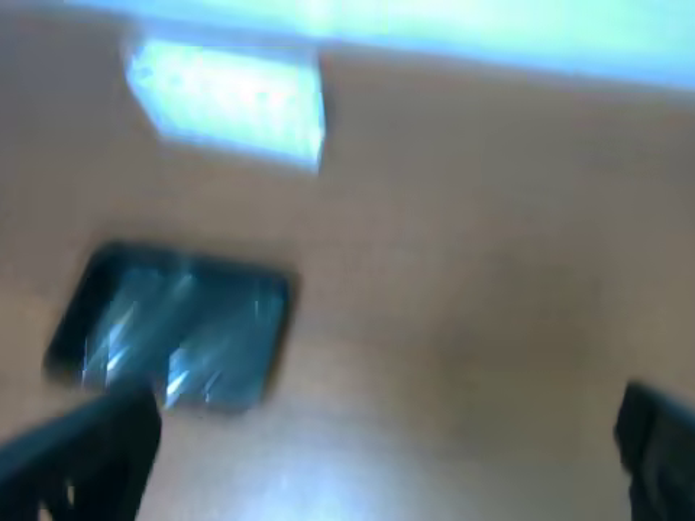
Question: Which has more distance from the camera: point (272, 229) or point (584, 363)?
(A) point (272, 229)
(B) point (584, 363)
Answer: (A) point (272, 229)

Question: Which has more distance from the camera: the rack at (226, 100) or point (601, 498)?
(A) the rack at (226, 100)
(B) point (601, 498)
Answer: (A) the rack at (226, 100)

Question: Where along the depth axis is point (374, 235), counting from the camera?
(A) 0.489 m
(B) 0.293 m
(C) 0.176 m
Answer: (A) 0.489 m

